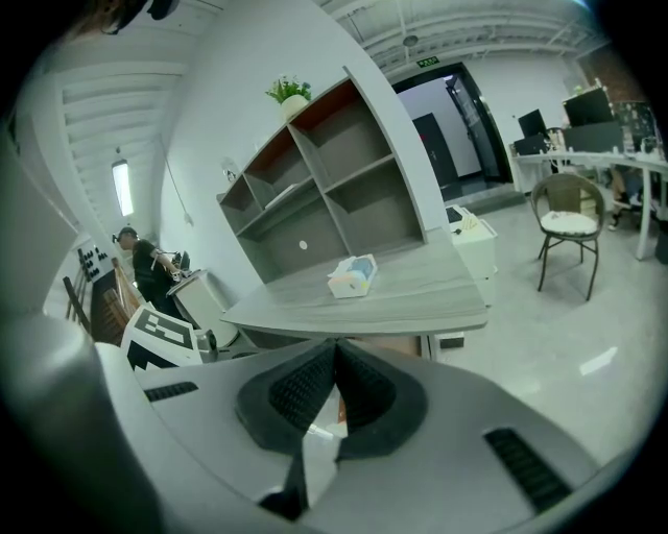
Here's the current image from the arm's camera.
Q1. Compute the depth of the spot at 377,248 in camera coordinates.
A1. 57.8 centimeters.

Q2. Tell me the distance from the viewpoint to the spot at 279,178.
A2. 63.8 centimeters.

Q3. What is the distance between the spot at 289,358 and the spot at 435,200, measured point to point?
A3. 57.8 centimeters.

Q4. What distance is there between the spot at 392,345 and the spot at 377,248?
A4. 35.4 centimeters.

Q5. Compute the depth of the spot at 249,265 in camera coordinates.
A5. 105.9 centimeters.

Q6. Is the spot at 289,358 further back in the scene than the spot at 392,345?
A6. No.

